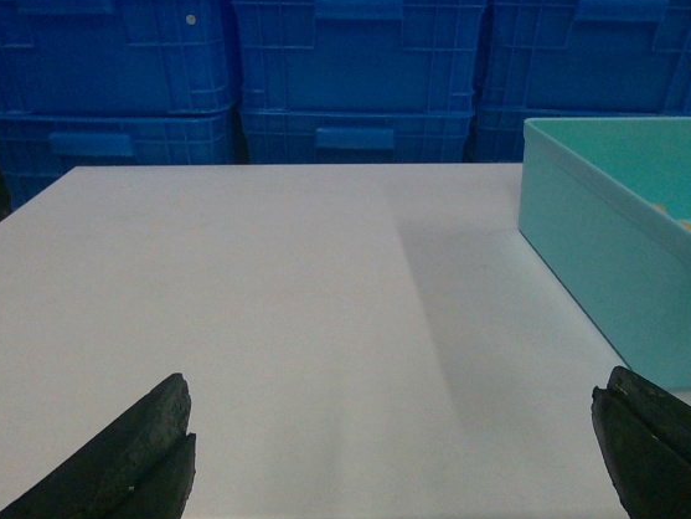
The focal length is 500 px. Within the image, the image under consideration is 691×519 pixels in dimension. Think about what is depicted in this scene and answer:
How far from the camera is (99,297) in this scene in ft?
1.249

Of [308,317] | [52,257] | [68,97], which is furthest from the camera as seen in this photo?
[68,97]

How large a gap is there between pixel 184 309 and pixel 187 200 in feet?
0.664

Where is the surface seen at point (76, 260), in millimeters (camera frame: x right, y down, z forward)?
(-229, 1, 430)

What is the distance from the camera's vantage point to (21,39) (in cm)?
57.5

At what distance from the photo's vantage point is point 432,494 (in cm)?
23.0

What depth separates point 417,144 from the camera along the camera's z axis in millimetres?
667

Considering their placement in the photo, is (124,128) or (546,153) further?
(124,128)

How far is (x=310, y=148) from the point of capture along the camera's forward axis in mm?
671

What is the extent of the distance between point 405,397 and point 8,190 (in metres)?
0.690

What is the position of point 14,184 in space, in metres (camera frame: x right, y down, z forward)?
(-0.441, -0.100, 0.674)

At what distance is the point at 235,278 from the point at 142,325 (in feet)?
0.269

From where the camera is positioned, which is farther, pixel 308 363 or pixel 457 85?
pixel 457 85

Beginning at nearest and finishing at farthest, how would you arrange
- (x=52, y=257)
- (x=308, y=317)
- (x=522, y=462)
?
(x=522, y=462) < (x=308, y=317) < (x=52, y=257)

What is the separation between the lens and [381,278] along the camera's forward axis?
15.74 inches

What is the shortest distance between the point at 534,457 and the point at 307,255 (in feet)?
0.820

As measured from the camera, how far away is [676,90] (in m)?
0.643

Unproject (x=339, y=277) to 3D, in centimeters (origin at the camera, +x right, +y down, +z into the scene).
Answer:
(-0.5, 1.4, 40.3)

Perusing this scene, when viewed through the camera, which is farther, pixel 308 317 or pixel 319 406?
pixel 308 317

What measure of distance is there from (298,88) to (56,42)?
0.910 ft

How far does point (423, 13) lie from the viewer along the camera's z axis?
582 mm

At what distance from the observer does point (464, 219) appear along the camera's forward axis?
1.617ft

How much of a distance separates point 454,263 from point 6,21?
0.560 metres
